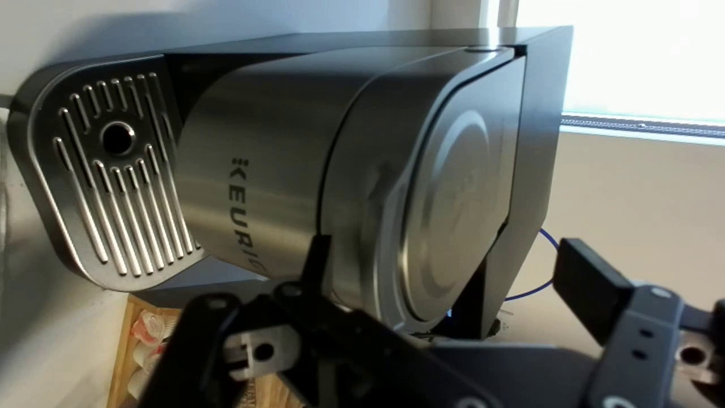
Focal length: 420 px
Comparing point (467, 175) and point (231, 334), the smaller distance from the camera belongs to point (231, 334).
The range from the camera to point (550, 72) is 0.33 m.
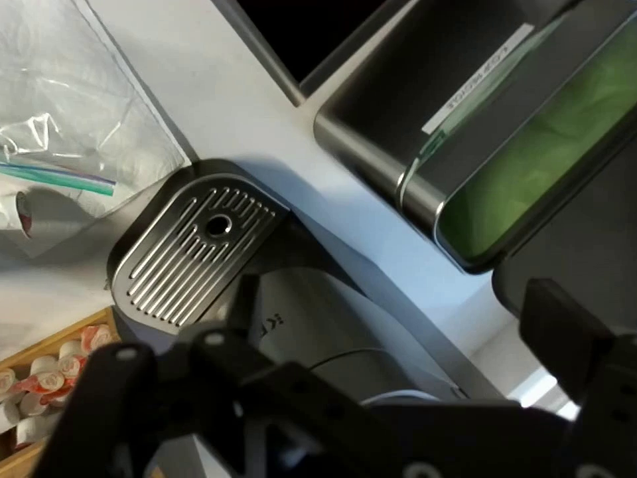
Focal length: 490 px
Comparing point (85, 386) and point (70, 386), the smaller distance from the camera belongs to point (85, 386).
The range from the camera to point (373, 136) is 0.46 m.
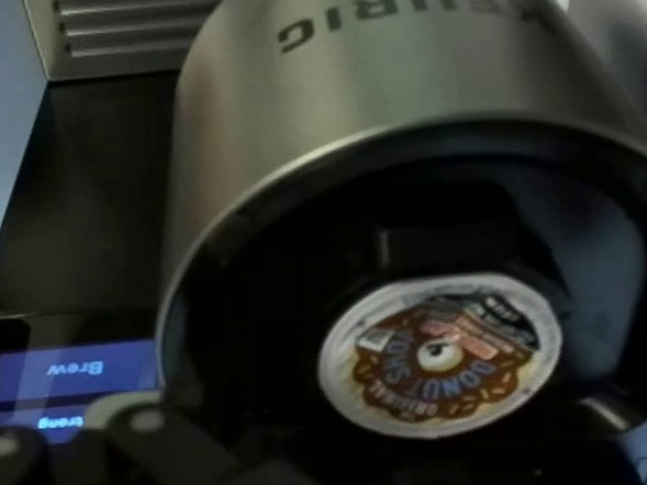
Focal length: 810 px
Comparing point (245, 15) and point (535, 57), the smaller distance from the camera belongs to point (535, 57).
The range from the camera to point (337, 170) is 0.14 m.
